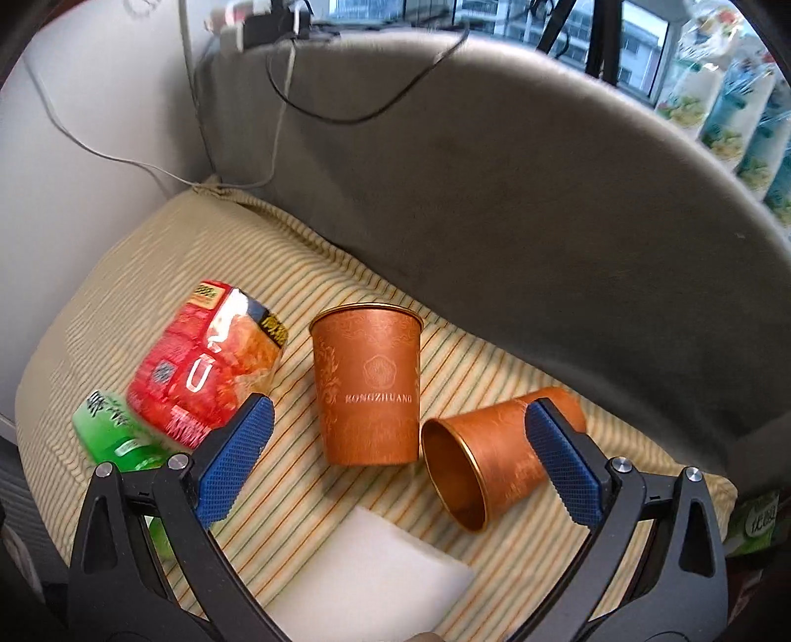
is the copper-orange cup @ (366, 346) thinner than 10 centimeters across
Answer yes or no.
Yes.
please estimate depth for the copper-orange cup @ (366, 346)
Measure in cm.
I'd estimate 15.5 centimeters.
